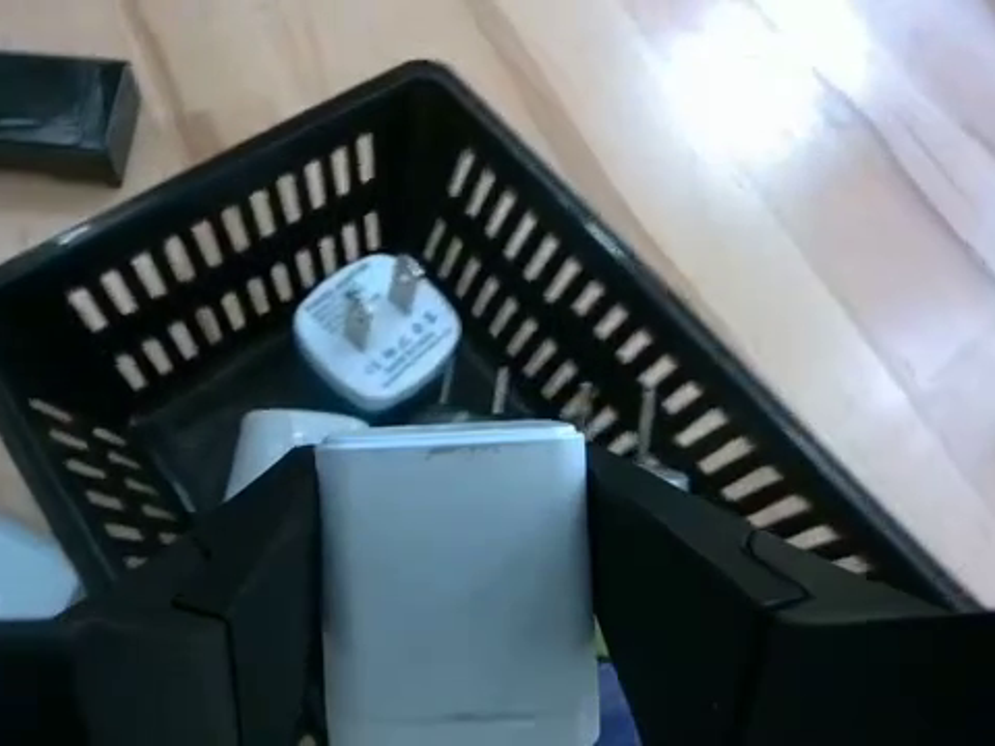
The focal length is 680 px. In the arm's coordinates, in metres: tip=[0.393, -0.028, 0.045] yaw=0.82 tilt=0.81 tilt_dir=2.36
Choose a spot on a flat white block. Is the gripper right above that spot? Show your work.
Flat white block: at (452, 550)
Going straight down, the gripper lands at: (465, 487)
Gap right in the picture ≈ -0.003 m
Gap up in the picture ≈ -0.013 m
Picture right, in the arm's axes = (cos(yaw), sin(yaw)) = (cos(0.82), sin(0.82)) = (0.682, 0.731)
Picture up, in the arm's axes = (-sin(yaw), cos(yaw)) = (-0.731, 0.682)
Move = gap right · picture right + gap up · picture up = -0.003 · (0.682, 0.731) + (-0.013) · (-0.731, 0.682) = (0.007, -0.011) m
Target = tip + move = (0.393, -0.028) + (0.007, -0.011) = (0.400, -0.039) m
Length of the move = √(0.007² + (-0.011)²) = 0.013 m
Lined up (within 0.02 m)? 0.013 < 0.02, so yes
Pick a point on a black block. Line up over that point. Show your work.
Black block: at (3, 108)
Going straight down, the gripper lands at: (465, 487)
Gap right in the picture ≈ -0.117 m
Gap up in the picture ≈ 0.112 m
Picture right, in the arm's axes = (cos(yaw), sin(yaw)) = (cos(0.82), sin(0.82)) = (0.682, 0.731)
Picture up, in the arm's axes = (-sin(yaw), cos(yaw)) = (-0.731, 0.682)
Move = gap right · picture right + gap up · picture up = -0.117 · (0.682, 0.731) + 0.112 · (-0.731, 0.682) = (-0.162, -0.009) m
Target = tip + move = (0.393, -0.028) + (-0.162, -0.009) = (0.231, -0.037) m
Length of the move = √((-0.162)² + (-0.009)²) = 0.162 m
Lined up to begin with (within 0.02 m)? 0.162 ≥ 0.02, so no
